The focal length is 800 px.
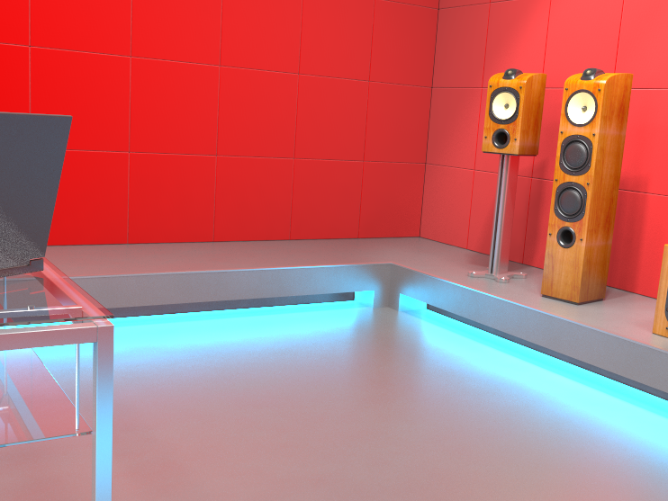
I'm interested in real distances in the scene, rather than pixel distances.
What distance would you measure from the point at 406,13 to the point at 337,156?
1015 millimetres

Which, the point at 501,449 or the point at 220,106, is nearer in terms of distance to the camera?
the point at 501,449

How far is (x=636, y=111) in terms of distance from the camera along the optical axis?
3896mm

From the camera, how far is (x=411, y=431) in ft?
8.64

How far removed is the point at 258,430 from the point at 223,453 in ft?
0.70

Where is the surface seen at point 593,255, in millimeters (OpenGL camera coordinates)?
(1178, -24, -3582)

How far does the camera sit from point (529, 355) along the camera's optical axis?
3616 millimetres

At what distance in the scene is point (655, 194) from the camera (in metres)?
3.82

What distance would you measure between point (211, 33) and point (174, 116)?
1.65 feet

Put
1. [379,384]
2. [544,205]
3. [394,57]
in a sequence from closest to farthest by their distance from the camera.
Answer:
[379,384] → [544,205] → [394,57]

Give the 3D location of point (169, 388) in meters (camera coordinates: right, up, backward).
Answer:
(-0.60, -0.50, -2.91)

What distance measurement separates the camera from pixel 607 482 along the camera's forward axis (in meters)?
2.32

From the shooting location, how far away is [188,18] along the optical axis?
14.4 ft

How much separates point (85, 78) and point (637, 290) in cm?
300

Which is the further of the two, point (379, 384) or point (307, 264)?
point (307, 264)

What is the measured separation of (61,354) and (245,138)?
1890mm

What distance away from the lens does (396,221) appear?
532 centimetres

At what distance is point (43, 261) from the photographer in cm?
157

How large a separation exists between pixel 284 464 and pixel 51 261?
1.99 meters

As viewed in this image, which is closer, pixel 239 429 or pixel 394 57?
pixel 239 429

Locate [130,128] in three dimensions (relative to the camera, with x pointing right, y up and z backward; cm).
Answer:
(-108, 65, -432)

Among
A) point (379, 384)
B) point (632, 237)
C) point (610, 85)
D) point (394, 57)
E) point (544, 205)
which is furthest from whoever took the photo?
point (394, 57)

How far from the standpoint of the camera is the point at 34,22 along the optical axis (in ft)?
13.1
